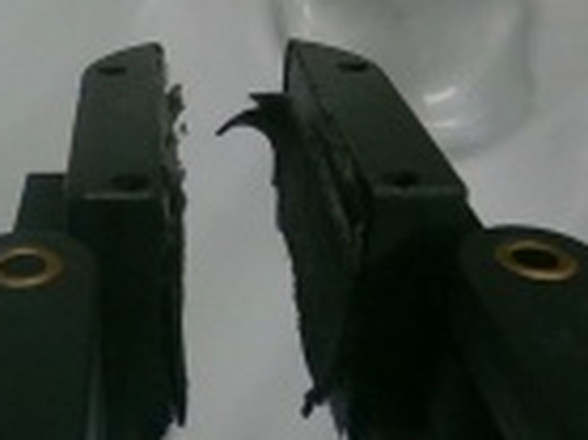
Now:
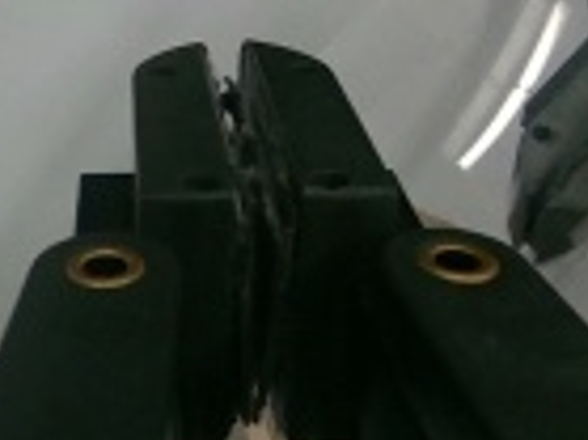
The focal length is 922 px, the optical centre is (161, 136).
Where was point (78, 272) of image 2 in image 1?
on the gripper
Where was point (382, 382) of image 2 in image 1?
on the gripper
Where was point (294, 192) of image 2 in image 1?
on the gripper
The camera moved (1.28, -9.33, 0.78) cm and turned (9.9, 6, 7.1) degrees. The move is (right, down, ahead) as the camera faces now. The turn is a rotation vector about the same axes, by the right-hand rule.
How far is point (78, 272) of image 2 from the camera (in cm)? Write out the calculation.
In image 1: it moves with the camera, so can't triangulate
Depth by eye ≈ 7.5 cm
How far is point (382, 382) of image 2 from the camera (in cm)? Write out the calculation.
In image 1: it moves with the camera, so can't triangulate
Depth by eye ≈ 8.0 cm
